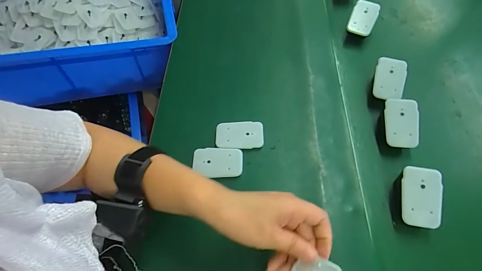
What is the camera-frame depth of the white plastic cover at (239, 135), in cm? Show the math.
Opposite edges: (215, 135), (263, 135)
Actual span across the line of sight ≈ 7.1 cm
Apparent span = 263 - 215 = 48 px
Focal length ≈ 280 px
Depth = focal length × actual span / apparent span = 280 × 7.1 / 48 = 41.4 cm
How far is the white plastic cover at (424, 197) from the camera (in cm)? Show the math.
Opposite edges: (422, 167), (422, 227)
Actual span across the line of sight ≈ 7.1 cm
Apparent span = 227 - 167 = 60 px
Depth = focal length × actual span / apparent span = 280 × 7.1 / 60 = 33.1 cm
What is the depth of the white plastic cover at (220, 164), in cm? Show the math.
Opposite edges: (192, 162), (242, 162)
Actual span across the line of sight ≈ 7.0 cm
Apparent span = 242 - 192 = 50 px
Depth = focal length × actual span / apparent span = 280 × 7.0 / 50 = 39.2 cm
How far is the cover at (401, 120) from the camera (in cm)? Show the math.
Opposite edges: (402, 99), (402, 148)
Actual span across the line of sight ≈ 6.8 cm
Apparent span = 148 - 99 = 49 px
Depth = focal length × actual span / apparent span = 280 × 6.8 / 49 = 38.9 cm
